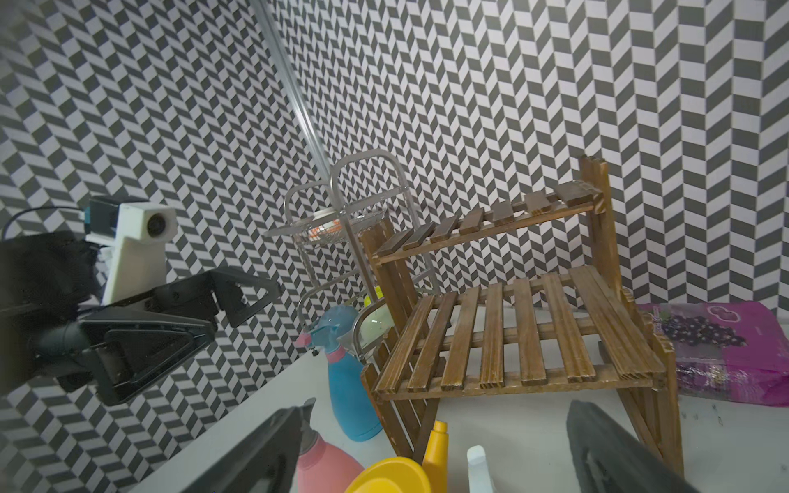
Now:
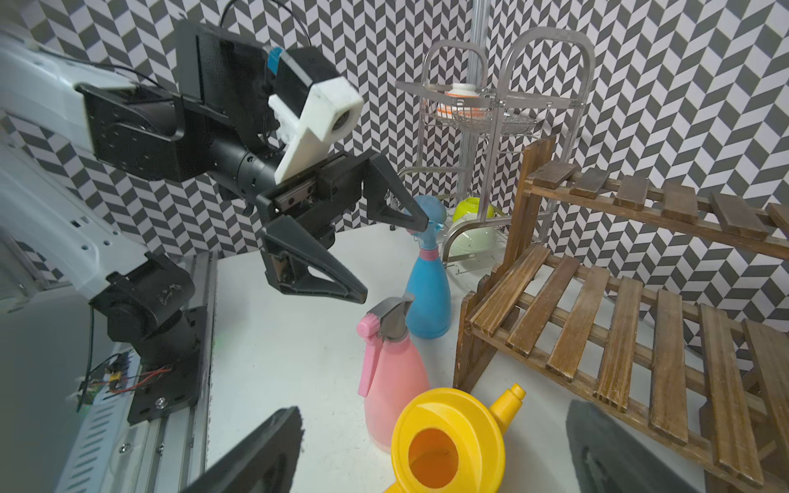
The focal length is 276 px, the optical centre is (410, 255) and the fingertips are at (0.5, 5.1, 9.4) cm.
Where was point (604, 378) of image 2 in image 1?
[484, 368]
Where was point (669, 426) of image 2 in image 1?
[532, 374]
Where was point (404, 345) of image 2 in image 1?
[317, 451]
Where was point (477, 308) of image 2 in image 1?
[380, 376]
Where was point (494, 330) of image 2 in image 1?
[397, 385]
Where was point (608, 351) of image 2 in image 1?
[484, 346]
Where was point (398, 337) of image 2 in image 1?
[308, 446]
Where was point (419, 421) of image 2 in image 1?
out of view
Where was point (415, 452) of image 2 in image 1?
out of view
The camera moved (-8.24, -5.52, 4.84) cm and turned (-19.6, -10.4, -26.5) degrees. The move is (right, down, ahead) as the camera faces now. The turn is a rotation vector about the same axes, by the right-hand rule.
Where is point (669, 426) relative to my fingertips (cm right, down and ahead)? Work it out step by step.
Match in image 1: (532, 374)
Lens distortion: small
Without the rotation = (532, 374) rotated by (19.6, 10.4, 26.5) degrees = (532, 331)
Disparity in x = 532 − 669 = -137 px
Pixels from centre = 532 − 410 = 122 px
Depth = (focal length × move right − pixels from centre × move ahead) ÷ disparity = (276 × (-8.24) − 122 × 4.84) ÷ (-137) = (-2274.24 − 590.48) ÷ (-137) = -2864.72 ÷ (-137) = 20.9 cm
Right of the camera ≈ 19.7 cm
Down from the camera ≈ 12.1 cm
From the fingertips = (right, down, depth) − fingertips = (19.7, 12.1, 20.9) − (0.5, 5.1, 9.4) = (19.2, 7.0, 11.5) cm
Is that point where the fingertips would close? no
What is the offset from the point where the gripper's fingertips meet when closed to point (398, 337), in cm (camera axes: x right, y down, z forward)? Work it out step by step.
Match in image 1: (308, 446)
Lens distortion: small
Without the rotation = (308, 446) rotated by (19.6, 10.4, 26.5) degrees = (329, 284)
Disparity in x = 329 − 398 = -69 px
Pixels from centre = 329 − 410 = -81 px
Depth = (focal length × move right − pixels from centre × move ahead) ÷ disparity = (276 × (-8.24) − (-81) × 4.84) ÷ (-69) = (-2274.24 − (-392.04)) ÷ (-69) = -1882.2 ÷ (-69) = 27.3 cm
Right of the camera ≈ -1.2 cm
Down from the camera ≈ 7.5 cm
From the fingertips = (right, down, depth) − fingertips = (-1.2, 7.5, 27.3) − (0.5, 5.1, 9.4) = (-1.7, 2.4, 17.9) cm
Is that point where the fingertips would close? no
